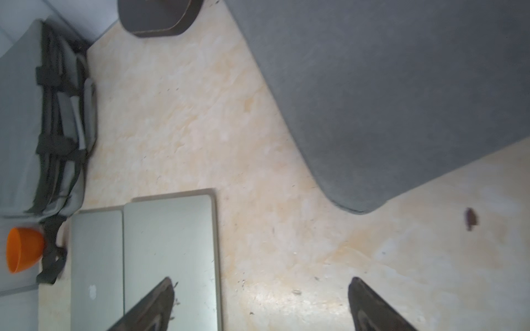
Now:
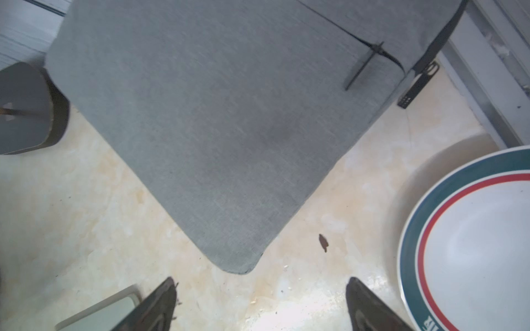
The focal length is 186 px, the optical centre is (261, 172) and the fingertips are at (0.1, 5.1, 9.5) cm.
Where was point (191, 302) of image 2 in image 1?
[267, 225]
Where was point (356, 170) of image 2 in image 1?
out of view
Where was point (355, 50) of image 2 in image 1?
out of view
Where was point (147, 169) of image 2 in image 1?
[284, 67]
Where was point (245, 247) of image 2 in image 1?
[376, 183]
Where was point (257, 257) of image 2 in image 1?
[387, 199]
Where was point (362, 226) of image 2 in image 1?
out of view
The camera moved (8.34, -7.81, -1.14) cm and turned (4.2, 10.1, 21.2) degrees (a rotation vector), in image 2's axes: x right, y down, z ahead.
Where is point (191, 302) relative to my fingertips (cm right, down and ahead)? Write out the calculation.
Match in image 1: (267, 225)
Lens distortion: small
Corrected for the turn = (267, 225) rotated by (-4.2, -10.1, -21.2) degrees = (256, 240)
Disparity in x = 256 - 191 = 65 px
Pixels from centre = 256 - 261 = -5 px
Depth = (focal length * move right - pixels from centre * move ahead) / disparity = (186 * 8.34 - (-5) * (-1.14)) / 65 = (1551.24 - 5.7) / 65 = 1545.54 / 65 = 23.8 cm
Right of the camera ~ -9.0 cm
Down from the camera ~ 15.6 cm
Offset = (right, down, depth) - fingertips = (-9.0, 15.6, 23.8) - (0.1, 5.1, 9.5) = (-9.1, 10.5, 14.3) cm
Would the fingertips close on that exact spot? no
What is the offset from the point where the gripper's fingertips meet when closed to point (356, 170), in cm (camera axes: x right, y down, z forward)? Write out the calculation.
Match in image 1: out of view, so can't triangulate
Depth ~ 18.2 cm
Right of the camera = (x - centre x) * depth / focal length = (356 - 261) * 18.2 / 186 = 9.3 cm
Down from the camera = (y - centre y) * depth / focal length = (170 - 172) * 18.2 / 186 = -0.2 cm
Offset = (right, down, depth) - fingertips = (9.3, -0.2, 18.2) - (0.1, 5.1, 9.5) = (9.2, -5.3, 8.7) cm
Would the fingertips close on that exact spot? no
